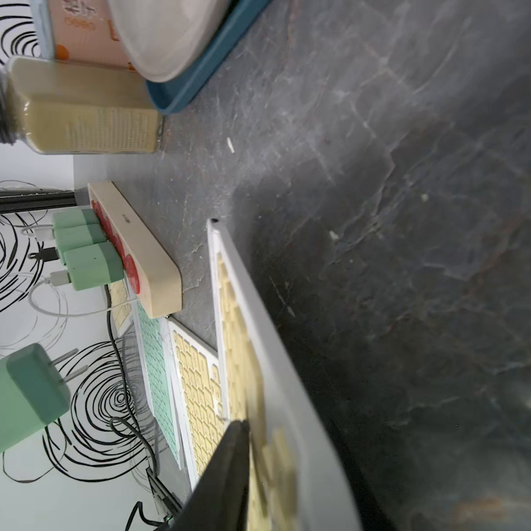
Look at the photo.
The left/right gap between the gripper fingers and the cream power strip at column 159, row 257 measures 11.5 centimeters to the left.
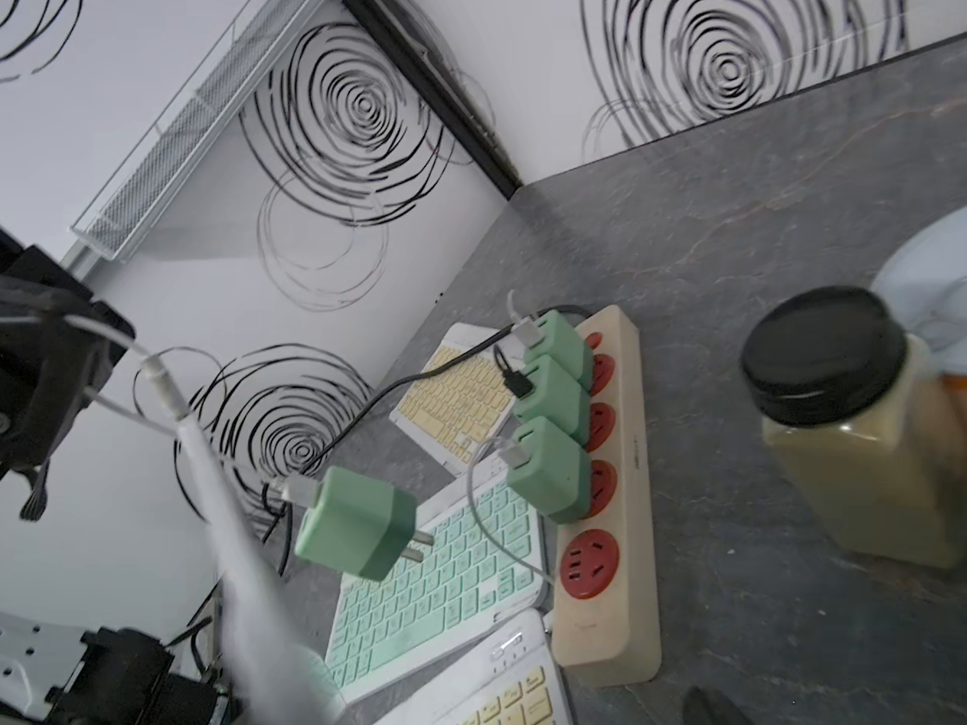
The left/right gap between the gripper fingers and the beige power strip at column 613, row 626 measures 5.7 centimeters to the right.
